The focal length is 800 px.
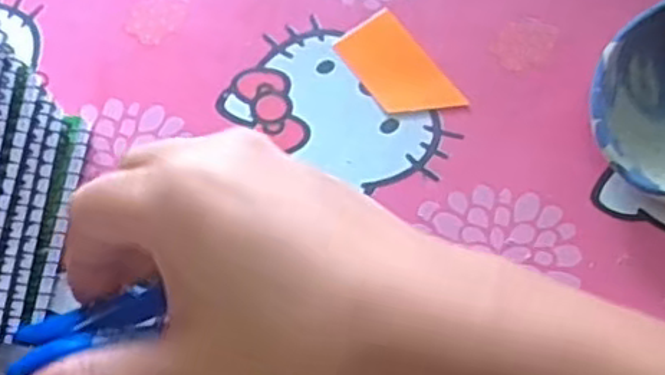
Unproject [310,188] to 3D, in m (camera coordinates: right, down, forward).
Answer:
(-0.005, 0.001, 0.212)

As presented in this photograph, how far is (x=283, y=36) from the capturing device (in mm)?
363

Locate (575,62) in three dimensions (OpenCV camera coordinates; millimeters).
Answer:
(103, -52, 338)

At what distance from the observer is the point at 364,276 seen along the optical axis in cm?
19.7

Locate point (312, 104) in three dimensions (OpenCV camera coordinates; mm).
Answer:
(-8, -35, 347)

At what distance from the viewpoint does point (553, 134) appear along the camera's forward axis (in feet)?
1.071

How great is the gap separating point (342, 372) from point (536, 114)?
17.6 centimetres

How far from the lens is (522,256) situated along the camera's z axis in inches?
12.07

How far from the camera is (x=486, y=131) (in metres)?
0.331

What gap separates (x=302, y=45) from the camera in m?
0.360

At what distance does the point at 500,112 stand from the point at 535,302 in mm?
151

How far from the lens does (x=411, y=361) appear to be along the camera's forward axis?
7.55 inches

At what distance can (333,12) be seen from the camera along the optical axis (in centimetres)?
36.6

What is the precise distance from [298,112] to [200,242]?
0.156m

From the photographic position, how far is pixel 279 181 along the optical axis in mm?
210
